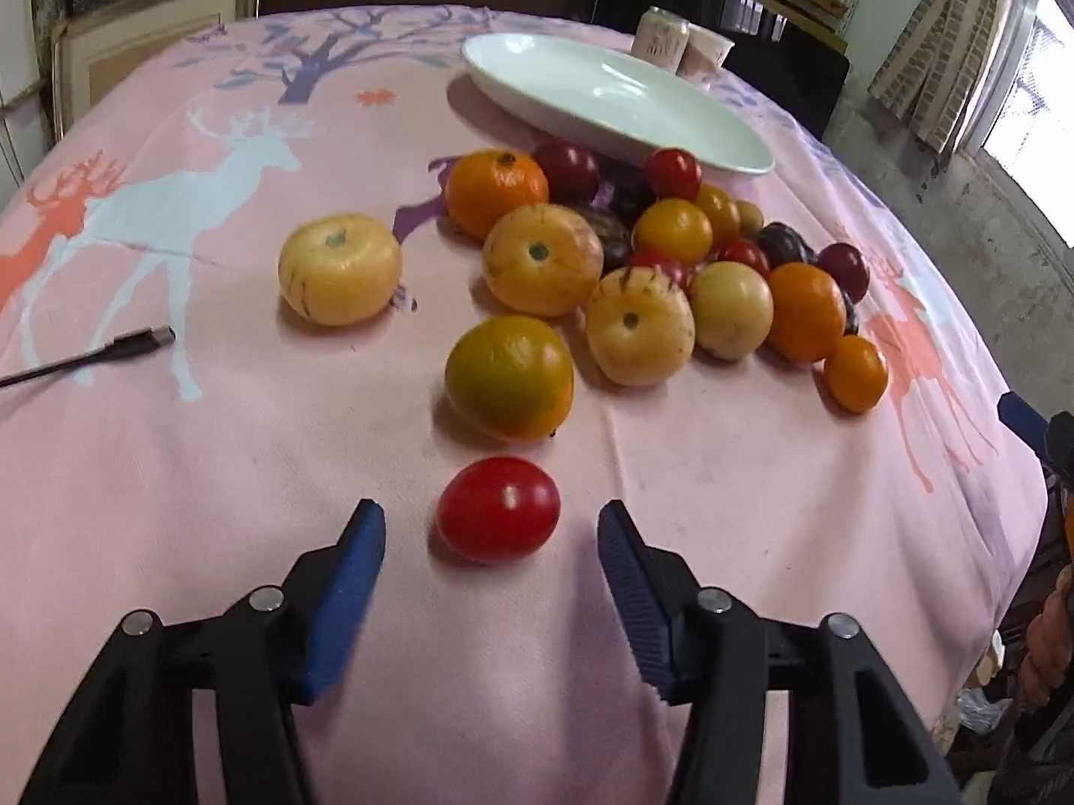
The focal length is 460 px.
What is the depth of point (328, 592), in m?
0.079
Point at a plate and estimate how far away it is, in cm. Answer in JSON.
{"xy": [595, 97], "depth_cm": 32.6}
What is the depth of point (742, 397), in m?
0.172
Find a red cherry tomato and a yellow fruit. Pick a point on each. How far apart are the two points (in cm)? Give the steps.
Red cherry tomato: at (499, 510), depth: about 10.7 cm
Yellow fruit: at (341, 263), depth: about 13.8 cm
Difference in the image plane: about 8.6 cm
Depth difference = 13.8 - 10.7 = 3.1 cm
Total distance = sqrt(difference in the image plane^2 + depth difference^2) = sqrt(8.6^2 + 3.1^2) = 9.1 cm
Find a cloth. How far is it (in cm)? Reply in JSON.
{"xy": [491, 734], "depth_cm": 9.4}
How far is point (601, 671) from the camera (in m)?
0.107
